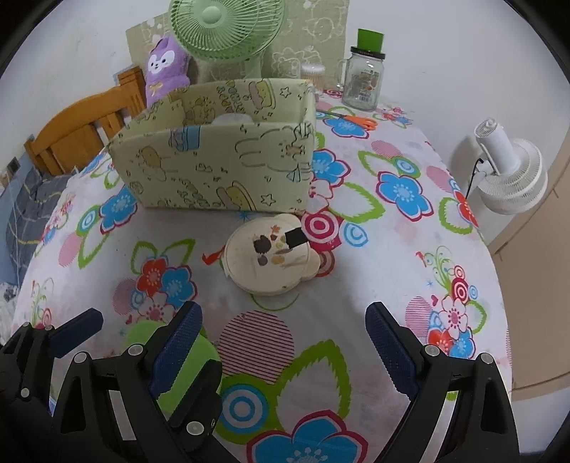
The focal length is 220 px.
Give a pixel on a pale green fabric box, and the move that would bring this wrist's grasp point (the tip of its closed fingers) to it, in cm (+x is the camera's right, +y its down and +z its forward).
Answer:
(217,156), offset (-5.3, -10.5, 2.8)

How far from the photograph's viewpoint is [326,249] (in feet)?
0.646

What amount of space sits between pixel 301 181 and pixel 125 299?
0.653 feet

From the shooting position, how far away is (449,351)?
0.137 m

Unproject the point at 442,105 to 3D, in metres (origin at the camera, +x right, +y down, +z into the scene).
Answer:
(0.473, -0.413, 0.424)

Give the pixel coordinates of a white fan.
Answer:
[509,170]

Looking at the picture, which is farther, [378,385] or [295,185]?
[295,185]

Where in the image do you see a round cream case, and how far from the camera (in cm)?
(268, 257), 18.3 cm

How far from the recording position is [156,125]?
8.28 inches

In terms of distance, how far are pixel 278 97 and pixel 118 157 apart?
203mm

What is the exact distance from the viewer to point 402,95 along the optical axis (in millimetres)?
441

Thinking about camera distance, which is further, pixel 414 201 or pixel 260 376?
pixel 414 201

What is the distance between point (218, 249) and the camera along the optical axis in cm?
19.9

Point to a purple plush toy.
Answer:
(166,66)

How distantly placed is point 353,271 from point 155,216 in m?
0.221

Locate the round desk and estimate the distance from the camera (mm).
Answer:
[409,249], 196 mm

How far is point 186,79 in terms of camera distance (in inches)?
15.17

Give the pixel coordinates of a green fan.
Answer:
(224,28)

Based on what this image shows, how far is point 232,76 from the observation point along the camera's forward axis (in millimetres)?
448

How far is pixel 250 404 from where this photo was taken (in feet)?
0.413

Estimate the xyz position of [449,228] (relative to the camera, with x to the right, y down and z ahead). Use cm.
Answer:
(20.2, -1.9, 21.2)

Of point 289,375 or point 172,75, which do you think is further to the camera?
point 172,75

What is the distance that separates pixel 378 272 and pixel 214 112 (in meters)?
0.287
